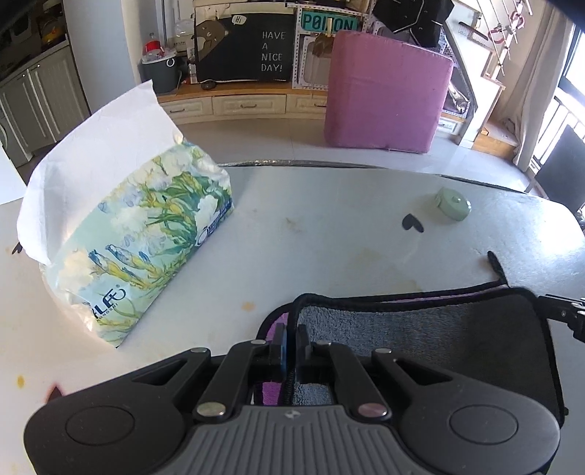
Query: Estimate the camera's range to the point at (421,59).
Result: 1.071 meters from the camera.
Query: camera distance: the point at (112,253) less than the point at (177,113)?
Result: yes
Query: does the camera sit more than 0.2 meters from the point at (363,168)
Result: yes
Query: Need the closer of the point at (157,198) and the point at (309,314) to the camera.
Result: The point at (157,198) is closer.
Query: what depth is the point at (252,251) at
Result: About 0.247 meters from the camera.
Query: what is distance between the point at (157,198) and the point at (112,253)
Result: Around 0.053 meters, point to point.
